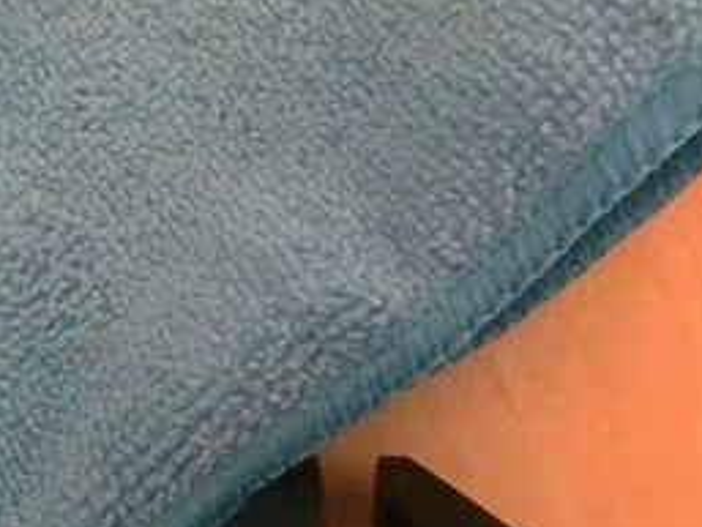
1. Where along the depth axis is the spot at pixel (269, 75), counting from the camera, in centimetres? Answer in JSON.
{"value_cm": 10.8}
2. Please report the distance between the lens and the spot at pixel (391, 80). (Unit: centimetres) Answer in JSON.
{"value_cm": 10.3}
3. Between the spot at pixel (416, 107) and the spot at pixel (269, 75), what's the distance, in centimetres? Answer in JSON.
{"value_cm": 1.9}
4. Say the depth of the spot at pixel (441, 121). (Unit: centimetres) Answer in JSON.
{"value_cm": 10.0}
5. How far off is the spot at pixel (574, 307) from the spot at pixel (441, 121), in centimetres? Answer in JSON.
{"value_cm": 3.3}
